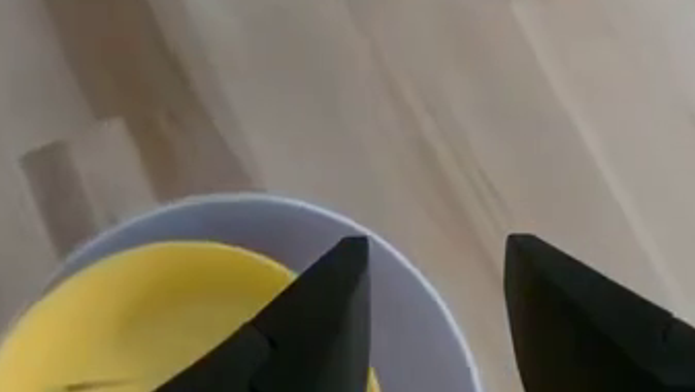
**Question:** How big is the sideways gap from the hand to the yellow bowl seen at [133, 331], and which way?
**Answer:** 91 mm to the left.

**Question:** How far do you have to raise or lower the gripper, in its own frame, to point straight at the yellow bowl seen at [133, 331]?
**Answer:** 76 mm down.

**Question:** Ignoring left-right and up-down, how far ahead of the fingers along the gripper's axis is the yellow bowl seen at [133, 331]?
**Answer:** Roughly 86 mm.

